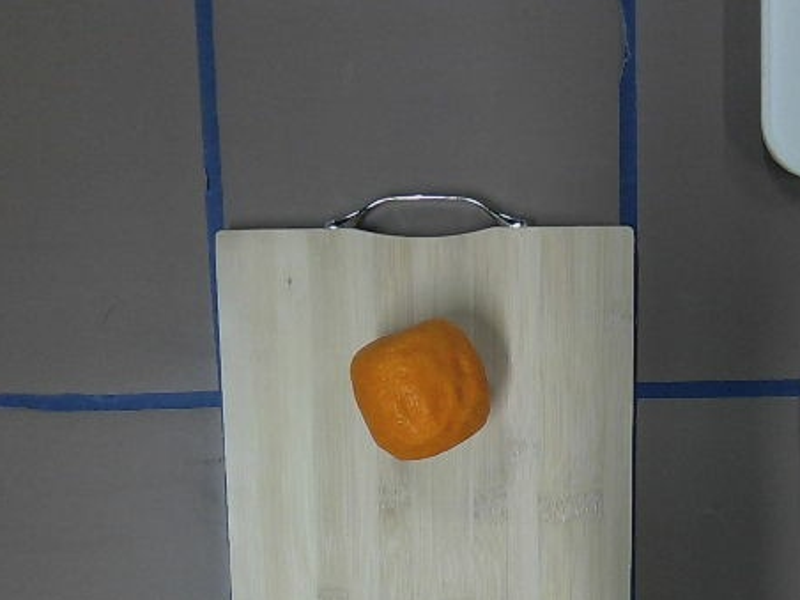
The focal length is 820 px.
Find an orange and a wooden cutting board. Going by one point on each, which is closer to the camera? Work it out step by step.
Orange: pixel (420, 379), depth ~ 41.8 cm
Wooden cutting board: pixel (443, 595), depth ~ 49.2 cm
Comparison: 41.8 < 49.2
Answer: orange
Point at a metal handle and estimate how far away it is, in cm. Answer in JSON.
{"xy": [353, 220], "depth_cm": 47.2}
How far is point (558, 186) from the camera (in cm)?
46.6
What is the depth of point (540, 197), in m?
0.47
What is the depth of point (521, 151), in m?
0.47
